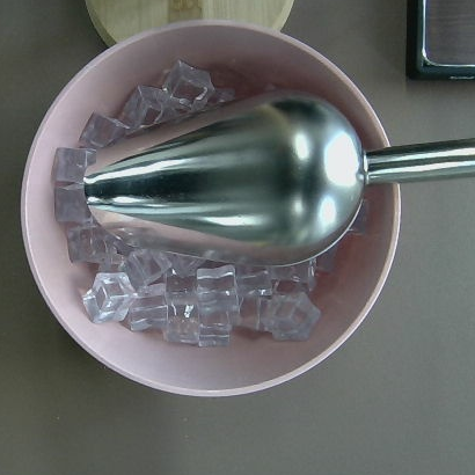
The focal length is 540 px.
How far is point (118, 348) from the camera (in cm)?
30.5
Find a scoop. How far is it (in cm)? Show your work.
Location: (257, 183)
Edge pixels: (287, 93), (331, 245)
Apparent size = sqrt((331 - 287)**2 + (245 - 93)**2) = 158 px
Physical size ~ 8.1 cm
Depth = focal length * physical size / apparent size = 540 * 8.1 / 158 = 27.7 cm
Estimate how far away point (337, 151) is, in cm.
26.0
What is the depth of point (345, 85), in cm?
28.1
